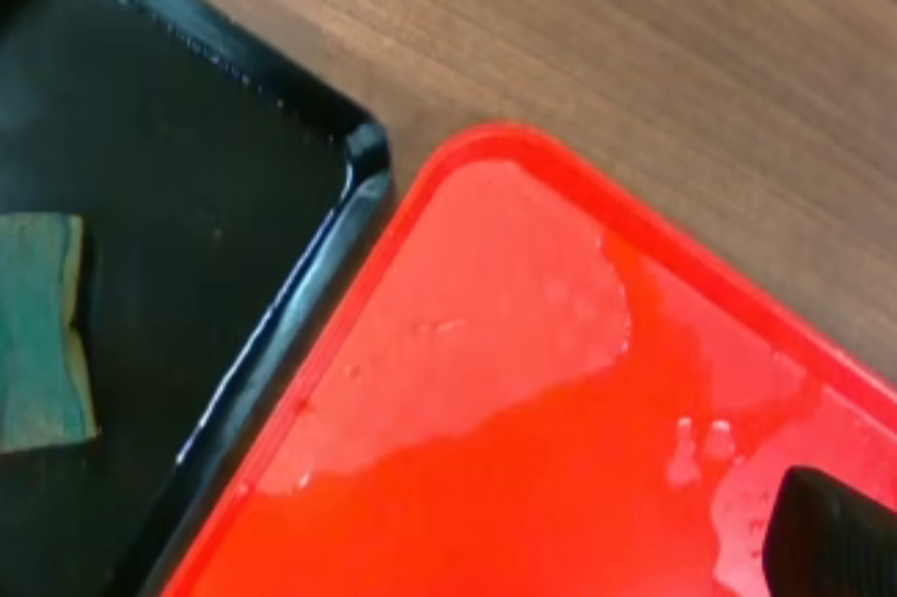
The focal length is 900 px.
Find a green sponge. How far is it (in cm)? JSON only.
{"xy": [20, 405], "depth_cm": 34.1}
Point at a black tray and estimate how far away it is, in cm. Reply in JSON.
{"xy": [81, 94], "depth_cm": 38.6}
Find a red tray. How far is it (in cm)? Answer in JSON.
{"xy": [482, 529], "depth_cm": 40.4}
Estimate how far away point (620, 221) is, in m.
0.432
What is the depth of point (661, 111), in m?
0.456
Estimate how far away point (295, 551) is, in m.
0.383
